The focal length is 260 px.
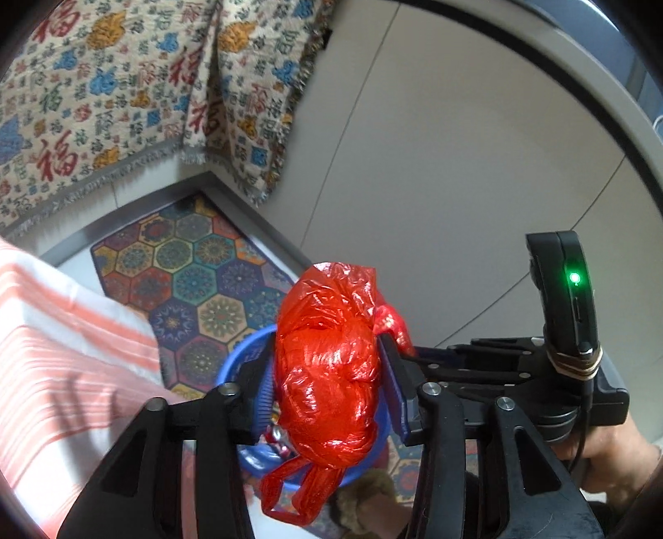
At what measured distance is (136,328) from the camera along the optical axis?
0.285 m

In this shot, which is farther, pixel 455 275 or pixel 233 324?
pixel 233 324

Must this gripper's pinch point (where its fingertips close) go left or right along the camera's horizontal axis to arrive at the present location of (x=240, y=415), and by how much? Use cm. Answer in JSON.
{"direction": "left", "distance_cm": 2.9}

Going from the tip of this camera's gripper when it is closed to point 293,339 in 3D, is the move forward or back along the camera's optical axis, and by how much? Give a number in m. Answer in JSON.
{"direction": "back", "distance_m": 0.019}

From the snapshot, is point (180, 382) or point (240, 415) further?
point (180, 382)

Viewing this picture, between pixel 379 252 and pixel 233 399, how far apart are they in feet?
1.608

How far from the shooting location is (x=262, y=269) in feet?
2.463

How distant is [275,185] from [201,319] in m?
0.388

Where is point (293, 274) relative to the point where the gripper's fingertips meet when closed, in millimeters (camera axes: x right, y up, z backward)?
(-107, 40, -628)

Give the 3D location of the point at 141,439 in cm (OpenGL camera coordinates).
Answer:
(-5.7, -5.0, -5.0)

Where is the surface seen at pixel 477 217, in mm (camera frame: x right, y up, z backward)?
(245, 97, -366)

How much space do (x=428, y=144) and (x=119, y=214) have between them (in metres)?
0.870

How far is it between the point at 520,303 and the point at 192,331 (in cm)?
72.1

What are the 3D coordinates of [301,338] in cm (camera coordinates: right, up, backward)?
(-1.2, -2.7, -11.1)

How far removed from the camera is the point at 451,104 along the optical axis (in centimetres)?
29.8

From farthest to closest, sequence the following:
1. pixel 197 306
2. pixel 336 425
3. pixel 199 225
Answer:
pixel 199 225 > pixel 197 306 > pixel 336 425

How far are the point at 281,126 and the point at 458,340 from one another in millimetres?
604

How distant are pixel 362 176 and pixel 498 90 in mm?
304

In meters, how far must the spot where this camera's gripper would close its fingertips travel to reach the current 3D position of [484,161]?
0.367

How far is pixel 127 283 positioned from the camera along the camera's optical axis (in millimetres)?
559

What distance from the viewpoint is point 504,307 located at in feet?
1.310

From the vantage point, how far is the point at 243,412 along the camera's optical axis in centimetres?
7.2

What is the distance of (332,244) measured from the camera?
60.8cm

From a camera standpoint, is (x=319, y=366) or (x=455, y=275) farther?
(x=455, y=275)

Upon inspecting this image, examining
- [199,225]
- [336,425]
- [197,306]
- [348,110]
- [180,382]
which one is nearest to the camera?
[336,425]

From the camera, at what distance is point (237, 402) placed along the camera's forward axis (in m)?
0.074

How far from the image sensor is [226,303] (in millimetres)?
643
